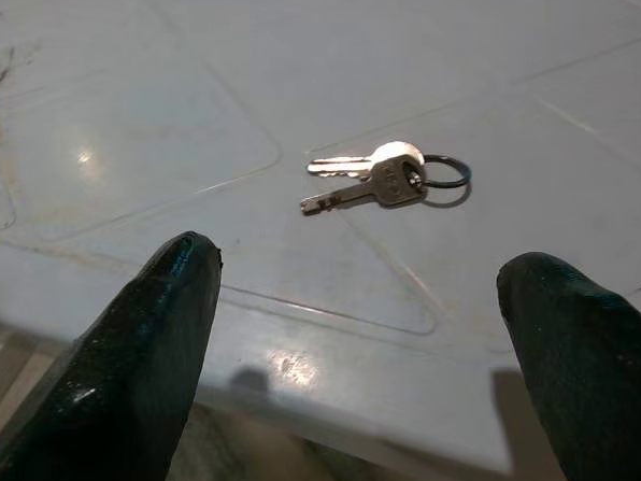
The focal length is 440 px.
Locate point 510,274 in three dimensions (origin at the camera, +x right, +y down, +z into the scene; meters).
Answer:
(0.042, 0.008, 0.098)

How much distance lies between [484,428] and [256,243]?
9.8 cm

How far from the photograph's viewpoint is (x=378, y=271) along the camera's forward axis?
15.8 centimetres

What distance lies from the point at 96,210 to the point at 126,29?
14.4 centimetres

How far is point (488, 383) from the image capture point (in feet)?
0.435

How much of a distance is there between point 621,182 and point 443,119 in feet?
0.250

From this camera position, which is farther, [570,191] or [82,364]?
[570,191]

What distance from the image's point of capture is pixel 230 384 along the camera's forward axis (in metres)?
0.137

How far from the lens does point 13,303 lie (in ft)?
0.516

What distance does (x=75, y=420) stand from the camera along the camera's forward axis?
0.054 metres

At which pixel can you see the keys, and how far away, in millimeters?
(388,178), 179 millimeters

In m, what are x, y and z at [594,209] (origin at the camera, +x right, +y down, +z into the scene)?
(0.105, -0.012, 0.168)

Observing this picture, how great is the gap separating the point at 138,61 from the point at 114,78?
1.7 centimetres

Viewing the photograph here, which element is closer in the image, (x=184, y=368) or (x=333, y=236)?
(x=184, y=368)

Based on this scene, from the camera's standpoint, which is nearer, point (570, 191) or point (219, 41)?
point (570, 191)

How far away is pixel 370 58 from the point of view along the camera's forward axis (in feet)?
0.772

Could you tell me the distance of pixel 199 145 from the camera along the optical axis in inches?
7.89

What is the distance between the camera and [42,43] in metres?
0.258
